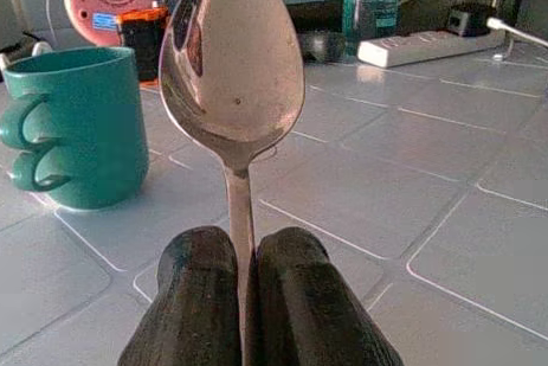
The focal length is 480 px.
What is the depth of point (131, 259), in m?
0.256
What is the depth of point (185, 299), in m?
0.071
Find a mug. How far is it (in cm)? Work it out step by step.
Position in the image: (76, 124)
Endpoints: (0, 139), (143, 122)
Apparent size = sqrt((143 - 0)^2 + (139 - 122)^2) = 144 px
Real size: about 8.5 cm
Distance = focal length * real size / apparent size = 480 * 8.5 / 144 = 28.3 cm
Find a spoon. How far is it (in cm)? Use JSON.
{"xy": [232, 71], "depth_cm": 12.6}
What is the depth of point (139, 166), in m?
0.309
